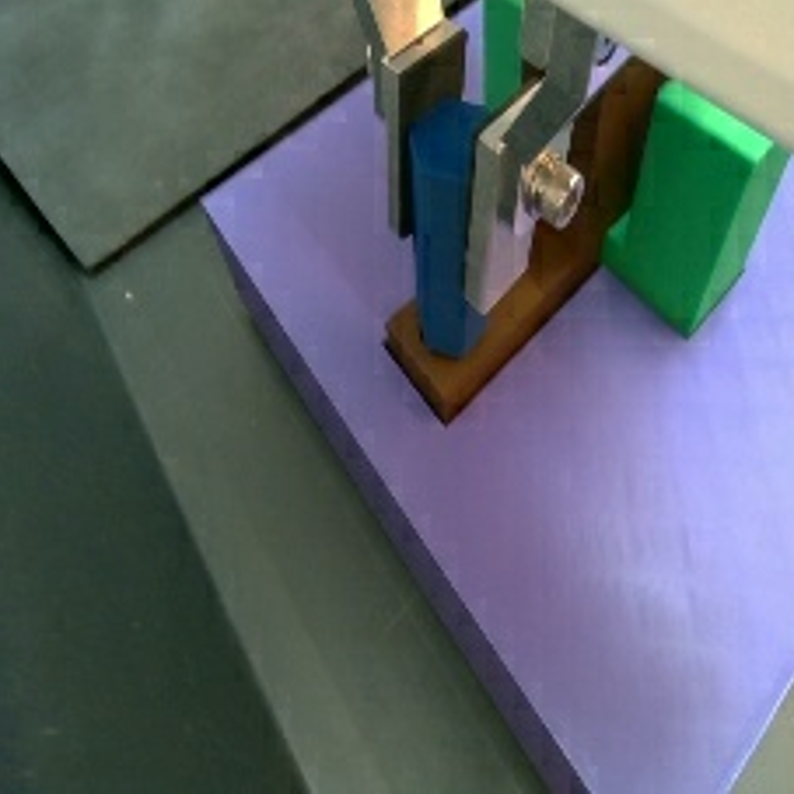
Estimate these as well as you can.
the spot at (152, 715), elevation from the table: 5 centimetres
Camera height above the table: 20 centimetres
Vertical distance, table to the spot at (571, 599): 5 centimetres
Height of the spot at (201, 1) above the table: 6 centimetres
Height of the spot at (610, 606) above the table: 5 centimetres
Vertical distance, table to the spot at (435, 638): 0 centimetres
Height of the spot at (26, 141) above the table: 5 centimetres
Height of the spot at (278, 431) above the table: 0 centimetres
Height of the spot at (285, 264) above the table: 5 centimetres
